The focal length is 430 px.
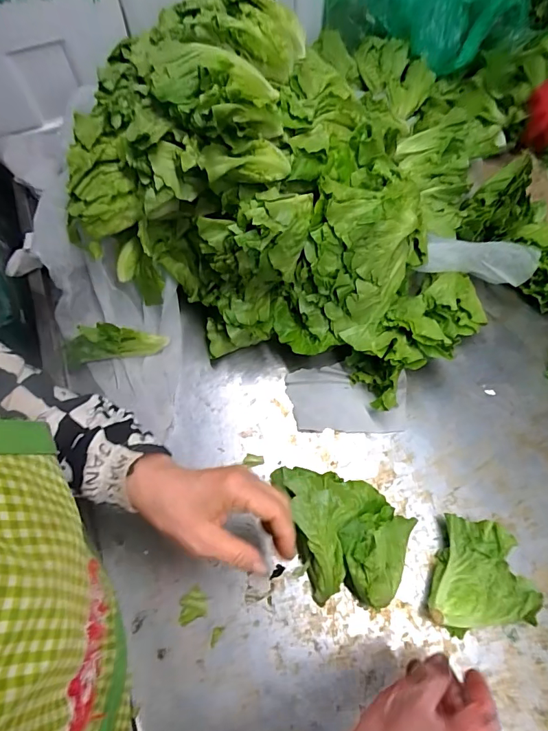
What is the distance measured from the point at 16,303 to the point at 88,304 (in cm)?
34.4

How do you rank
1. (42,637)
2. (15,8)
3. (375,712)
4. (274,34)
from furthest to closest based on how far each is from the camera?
(15,8), (274,34), (375,712), (42,637)

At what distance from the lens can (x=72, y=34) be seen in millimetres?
706

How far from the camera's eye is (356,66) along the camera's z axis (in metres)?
0.738

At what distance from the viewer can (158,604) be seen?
1.489 ft

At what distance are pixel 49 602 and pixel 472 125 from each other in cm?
74.0

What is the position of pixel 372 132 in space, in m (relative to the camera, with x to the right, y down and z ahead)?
(0.109, -0.256, 0.479)

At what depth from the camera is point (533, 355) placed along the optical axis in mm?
574

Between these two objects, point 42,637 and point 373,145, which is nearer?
point 42,637

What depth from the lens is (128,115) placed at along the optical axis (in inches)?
19.31

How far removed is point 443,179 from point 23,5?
2.231 feet

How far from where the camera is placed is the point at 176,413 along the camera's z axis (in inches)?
21.38

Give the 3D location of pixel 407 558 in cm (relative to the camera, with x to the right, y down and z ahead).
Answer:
(14.5, 21.0, 47.1)

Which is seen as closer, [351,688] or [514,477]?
[351,688]

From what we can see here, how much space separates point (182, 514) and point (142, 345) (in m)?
0.280

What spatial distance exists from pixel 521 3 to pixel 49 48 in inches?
30.50

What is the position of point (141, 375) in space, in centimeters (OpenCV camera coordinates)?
(-17.2, 1.3, 56.7)

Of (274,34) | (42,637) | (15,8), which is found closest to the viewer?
(42,637)

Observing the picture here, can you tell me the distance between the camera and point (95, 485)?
1.172 ft

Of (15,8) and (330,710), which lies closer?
(330,710)

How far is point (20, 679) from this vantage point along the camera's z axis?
207 mm

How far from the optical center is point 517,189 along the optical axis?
1.855ft

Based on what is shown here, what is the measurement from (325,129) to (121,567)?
21.16 inches
